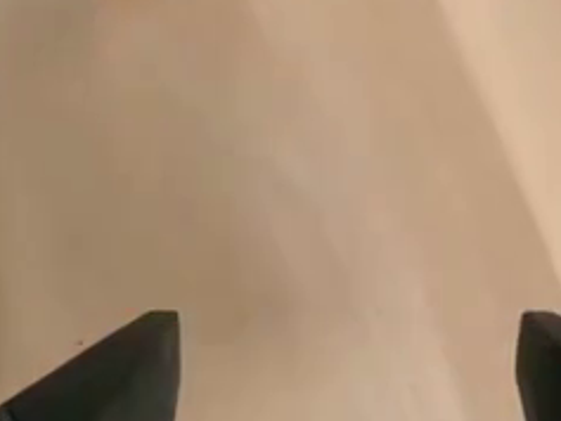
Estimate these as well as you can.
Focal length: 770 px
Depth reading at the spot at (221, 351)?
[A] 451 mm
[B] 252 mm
[B]

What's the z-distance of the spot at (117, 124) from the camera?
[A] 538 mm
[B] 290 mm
[B]

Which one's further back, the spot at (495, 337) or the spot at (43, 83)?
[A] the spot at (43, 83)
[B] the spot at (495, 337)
[A]

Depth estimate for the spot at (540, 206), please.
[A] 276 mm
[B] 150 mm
[A]

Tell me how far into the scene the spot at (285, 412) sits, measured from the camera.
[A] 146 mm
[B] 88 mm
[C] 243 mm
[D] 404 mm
[C]

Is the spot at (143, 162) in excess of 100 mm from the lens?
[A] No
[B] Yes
[B]

